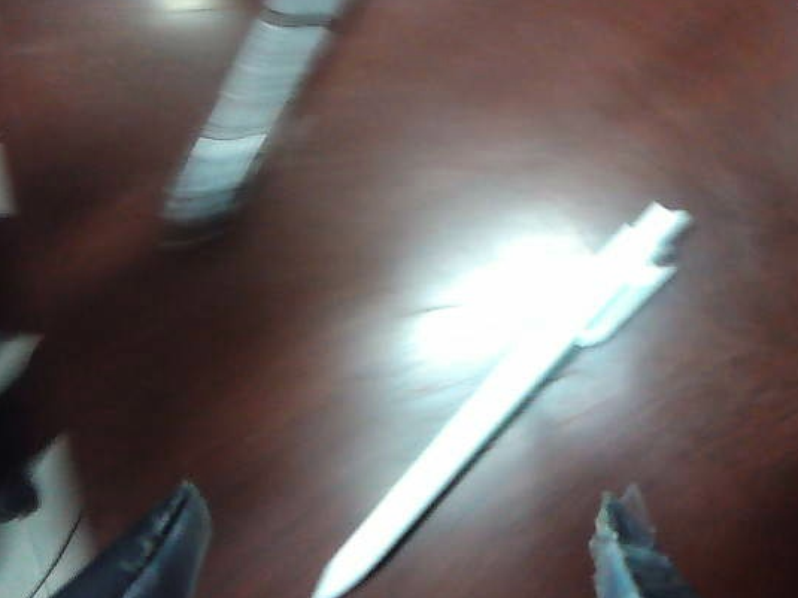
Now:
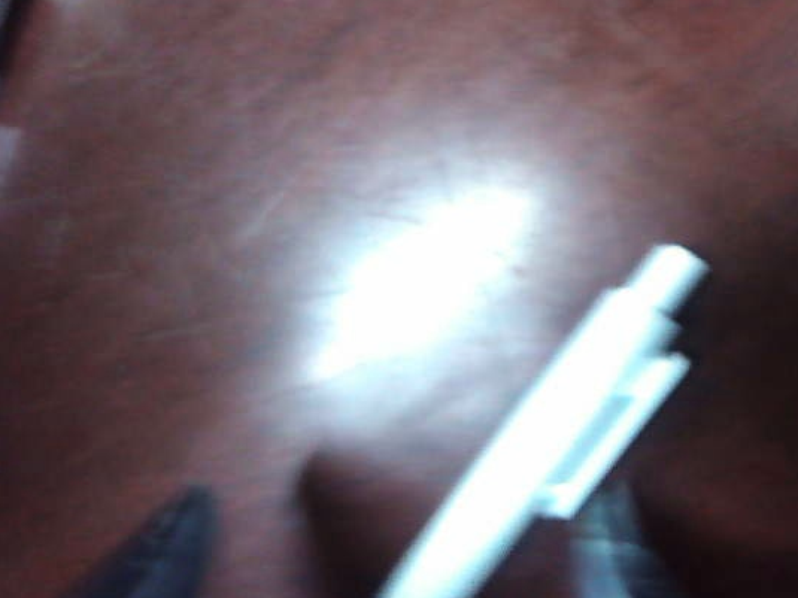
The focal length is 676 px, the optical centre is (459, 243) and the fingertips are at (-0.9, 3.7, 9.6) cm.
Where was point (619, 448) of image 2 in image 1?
[625, 314]
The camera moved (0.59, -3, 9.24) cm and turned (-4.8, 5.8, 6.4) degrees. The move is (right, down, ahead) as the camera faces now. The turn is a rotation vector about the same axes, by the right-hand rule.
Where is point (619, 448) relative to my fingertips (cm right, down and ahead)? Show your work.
In image 1: (625, 314)
Lens distortion: small
Corrected for the turn = (625, 314) rotated by (4.8, -5.8, -6.4) degrees = (557, 242)
Disparity in y = 242 − 448 = -206 px
Pixels from centre = 242 − 243 = -1 px
Depth = (focal length × move down − pixels from centre × move ahead) ÷ disparity = (676 × (-3) − (-1) × 9.24) ÷ (-206) = (-2028 − (-9.24)) ÷ (-206) = -2018.76 ÷ (-206) = 9.8 cm
Right of the camera = (x − centre x) × depth ÷ focal length = (619 − 459) × 9.8 ÷ 676 = 2.3 cm
Down from the camera = (y − centre y) × depth ÷ focal length = (448 − 243) × 9.8 ÷ 676 = 3.0 cm
From the fingertips = (right, down, depth) − fingertips = (2.3, 3.0, 9.8) − (-0.9, 3.7, 9.6) = (3.2, -0.7, 0.2) cm
Would the fingertips close on that exact spot? maybe
